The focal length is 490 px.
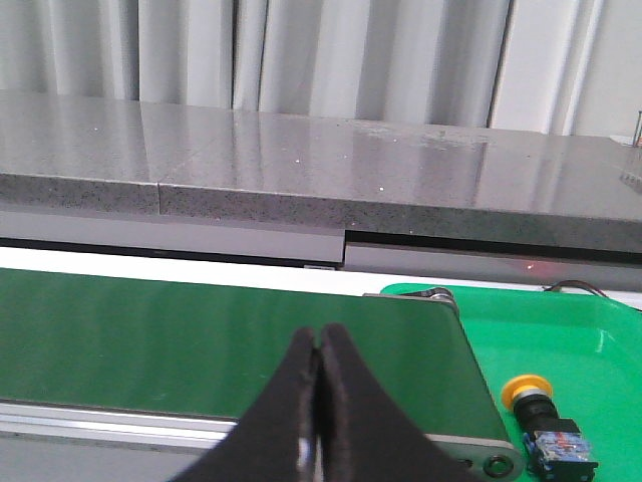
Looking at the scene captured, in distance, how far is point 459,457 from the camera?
26.8 cm

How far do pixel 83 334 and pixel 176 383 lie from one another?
0.086 metres

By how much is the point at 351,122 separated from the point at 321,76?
13.3cm

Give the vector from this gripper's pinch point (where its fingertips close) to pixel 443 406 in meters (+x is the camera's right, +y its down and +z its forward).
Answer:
(0.072, 0.073, 0.179)

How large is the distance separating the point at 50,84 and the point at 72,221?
71.5cm

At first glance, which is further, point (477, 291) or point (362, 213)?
point (362, 213)

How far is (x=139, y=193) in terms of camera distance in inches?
22.88

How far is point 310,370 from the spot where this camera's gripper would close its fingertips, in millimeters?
28

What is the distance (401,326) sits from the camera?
374 millimetres

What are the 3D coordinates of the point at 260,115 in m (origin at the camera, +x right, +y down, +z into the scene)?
(-0.126, -0.248, 1.081)

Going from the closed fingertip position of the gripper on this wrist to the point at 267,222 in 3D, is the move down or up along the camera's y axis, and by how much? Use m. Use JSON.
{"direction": "up", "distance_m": 0.040}

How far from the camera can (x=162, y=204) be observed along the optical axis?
586 millimetres

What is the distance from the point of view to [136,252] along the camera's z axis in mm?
623

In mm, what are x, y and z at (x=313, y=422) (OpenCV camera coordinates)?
(-1, 31, 80)

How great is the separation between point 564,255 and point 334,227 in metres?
0.283

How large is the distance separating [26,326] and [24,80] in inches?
40.07

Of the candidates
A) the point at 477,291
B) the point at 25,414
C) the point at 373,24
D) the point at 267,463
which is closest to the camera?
the point at 267,463

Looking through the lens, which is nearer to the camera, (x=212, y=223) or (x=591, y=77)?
(x=212, y=223)

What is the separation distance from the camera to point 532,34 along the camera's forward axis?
1.089m

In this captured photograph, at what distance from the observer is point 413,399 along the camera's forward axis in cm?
29.9

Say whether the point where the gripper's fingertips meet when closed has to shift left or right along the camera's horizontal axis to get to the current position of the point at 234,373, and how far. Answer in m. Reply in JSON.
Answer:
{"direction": "left", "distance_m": 0.056}

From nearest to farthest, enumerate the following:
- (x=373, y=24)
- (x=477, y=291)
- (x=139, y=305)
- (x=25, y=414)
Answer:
(x=25, y=414), (x=139, y=305), (x=477, y=291), (x=373, y=24)

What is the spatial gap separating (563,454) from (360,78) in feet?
3.004

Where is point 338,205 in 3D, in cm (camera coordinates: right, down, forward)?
(2.5, -2.8, 58.1)

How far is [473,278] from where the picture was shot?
0.617 meters

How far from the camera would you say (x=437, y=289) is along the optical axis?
430 mm

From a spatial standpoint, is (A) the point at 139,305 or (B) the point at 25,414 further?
(A) the point at 139,305
